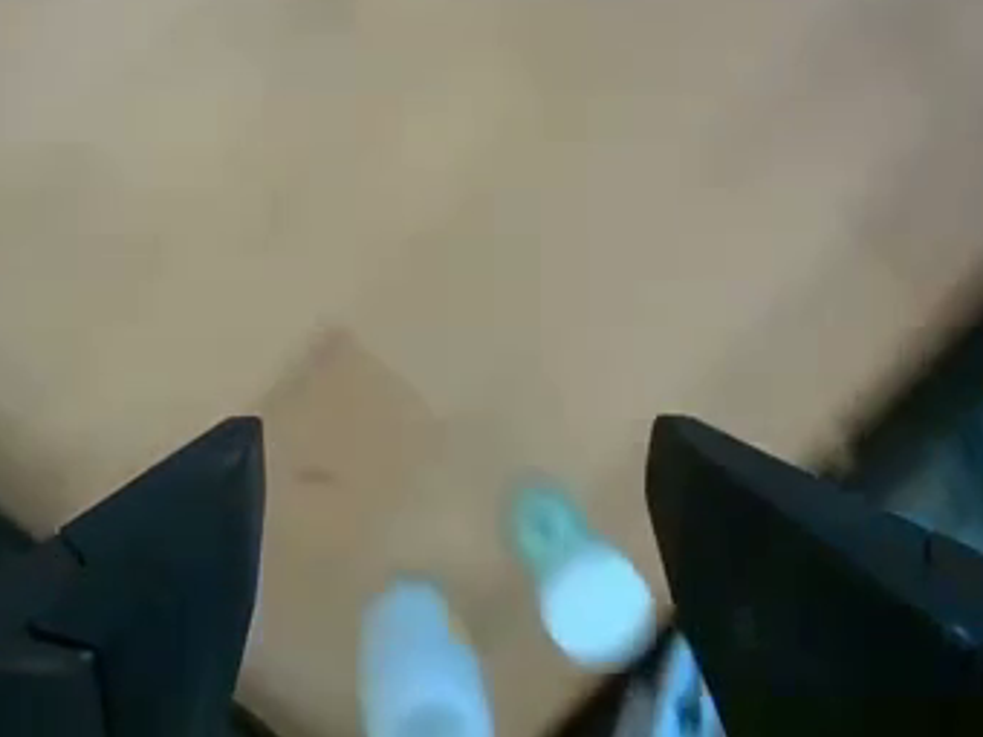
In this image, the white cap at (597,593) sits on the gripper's right.
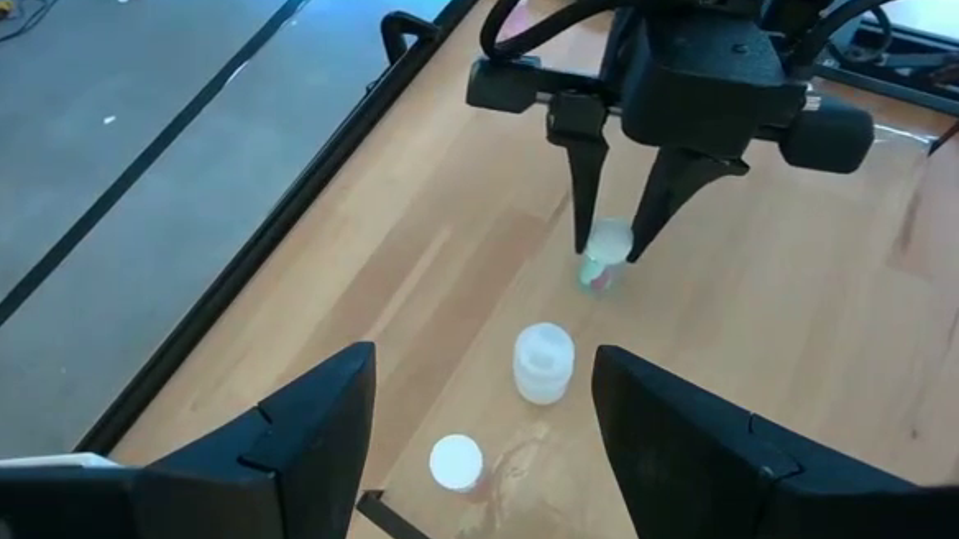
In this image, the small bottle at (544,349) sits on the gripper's right.
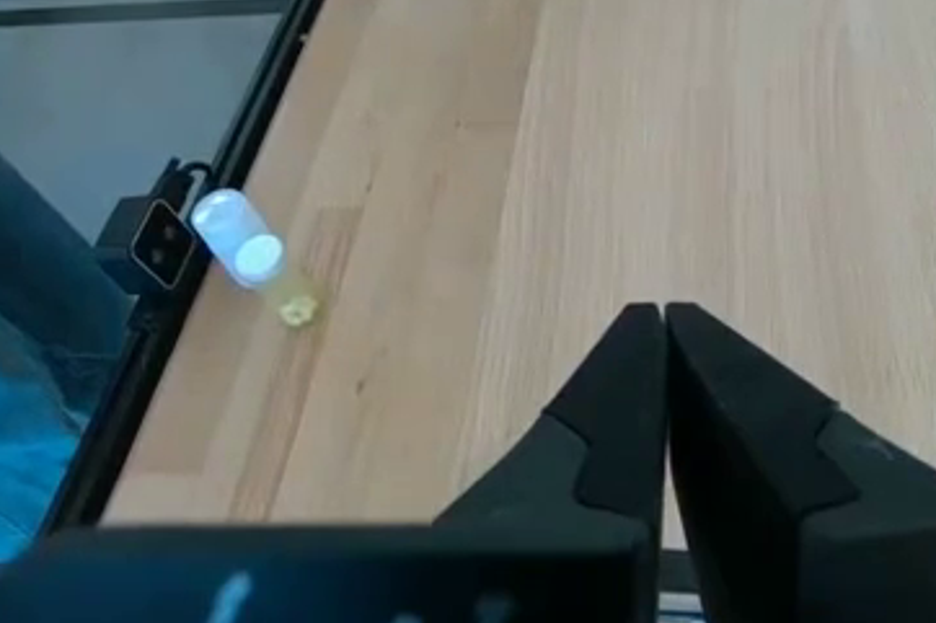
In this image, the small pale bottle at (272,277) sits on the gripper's left.
